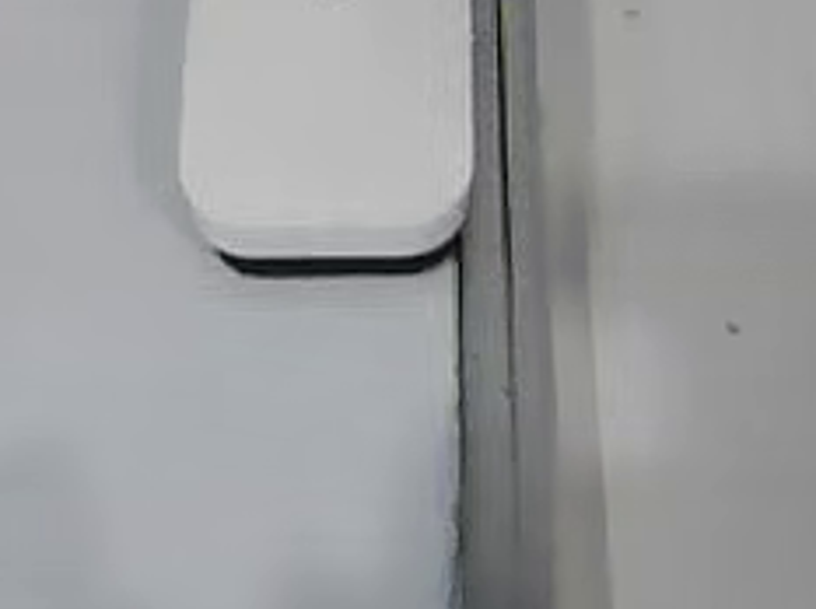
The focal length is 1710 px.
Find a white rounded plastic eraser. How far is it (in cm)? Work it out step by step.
Pixel: (327, 68)
Endpoints: (190, 28), (471, 28)
Span in pixels = 471 - 190 = 281 px
Real span ~ 6.0 cm
Depth = focal length * real span / span in pixels = 1710 * 6.0 / 281 = 36.5 cm
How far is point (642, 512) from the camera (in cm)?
35.3
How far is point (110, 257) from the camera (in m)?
0.37
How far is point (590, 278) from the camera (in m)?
0.38
